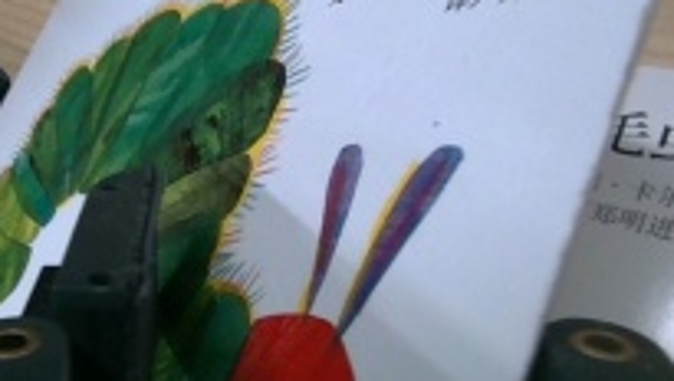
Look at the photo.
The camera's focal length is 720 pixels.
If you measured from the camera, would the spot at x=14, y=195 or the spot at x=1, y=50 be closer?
spot at x=14, y=195
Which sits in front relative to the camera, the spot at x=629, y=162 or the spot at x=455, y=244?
spot at x=455, y=244
